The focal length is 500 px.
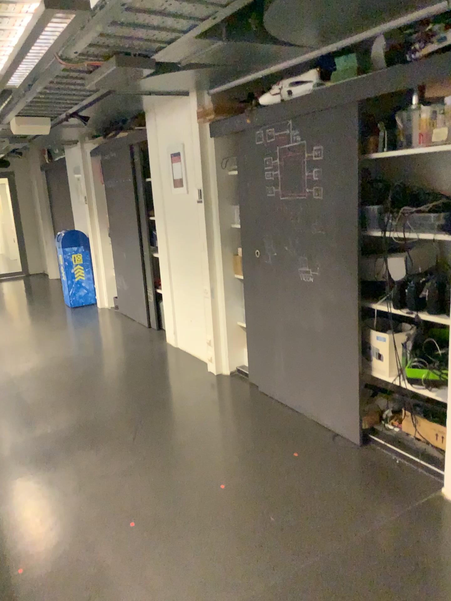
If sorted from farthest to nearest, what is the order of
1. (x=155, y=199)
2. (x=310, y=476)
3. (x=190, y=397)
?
(x=155, y=199)
(x=190, y=397)
(x=310, y=476)

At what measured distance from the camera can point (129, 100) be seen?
156 inches

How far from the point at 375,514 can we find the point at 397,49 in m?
2.15

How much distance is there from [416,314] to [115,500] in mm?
1803

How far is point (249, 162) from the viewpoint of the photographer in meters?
3.38

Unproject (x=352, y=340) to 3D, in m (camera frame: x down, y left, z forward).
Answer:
(0.26, -0.73, 2.83)

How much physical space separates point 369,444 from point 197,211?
2140mm

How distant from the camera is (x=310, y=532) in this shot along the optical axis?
2186mm

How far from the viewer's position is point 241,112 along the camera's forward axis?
11.6ft

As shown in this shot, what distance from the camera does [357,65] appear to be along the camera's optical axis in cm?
251

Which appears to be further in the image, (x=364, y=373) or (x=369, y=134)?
(x=364, y=373)

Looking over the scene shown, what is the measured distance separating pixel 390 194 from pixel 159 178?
242cm

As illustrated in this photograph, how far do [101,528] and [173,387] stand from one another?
168cm

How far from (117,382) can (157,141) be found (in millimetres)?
2214

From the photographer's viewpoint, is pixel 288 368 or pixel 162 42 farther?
pixel 288 368

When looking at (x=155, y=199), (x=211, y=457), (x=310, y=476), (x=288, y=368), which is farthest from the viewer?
(x=155, y=199)

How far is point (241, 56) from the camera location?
8.49 ft

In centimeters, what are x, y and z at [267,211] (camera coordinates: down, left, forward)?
(-55, -29, 330)

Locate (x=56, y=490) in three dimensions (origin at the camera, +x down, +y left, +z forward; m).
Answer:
(1.04, 0.89, 2.64)

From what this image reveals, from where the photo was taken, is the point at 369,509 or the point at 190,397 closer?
the point at 369,509

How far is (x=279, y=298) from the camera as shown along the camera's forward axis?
11.0 feet

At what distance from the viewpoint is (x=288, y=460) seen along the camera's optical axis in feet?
9.12

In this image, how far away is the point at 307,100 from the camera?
2771 millimetres
